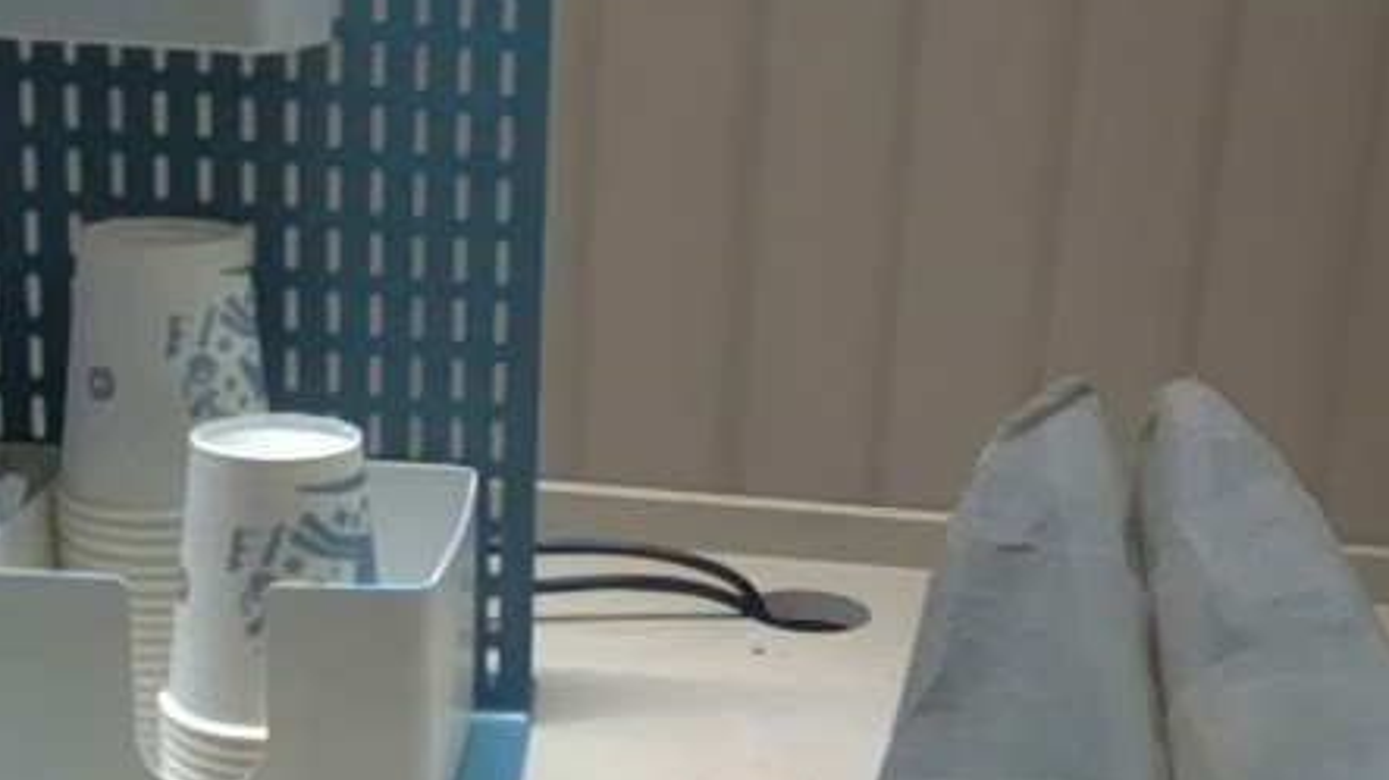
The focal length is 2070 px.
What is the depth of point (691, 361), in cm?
101.0
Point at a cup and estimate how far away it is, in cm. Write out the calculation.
Pixel: (271, 505)
Endpoints: (184, 566), (369, 583)
Apparent span = sqrt((369 - 184)^2 + (583 - 566)^2) = 186 px
Physical span: about 5.4 cm
Depth = focal length * physical span / apparent span = 2070 * 5.4 / 186 = 60.1 cm
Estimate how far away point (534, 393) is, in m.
0.75
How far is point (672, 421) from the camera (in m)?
1.02
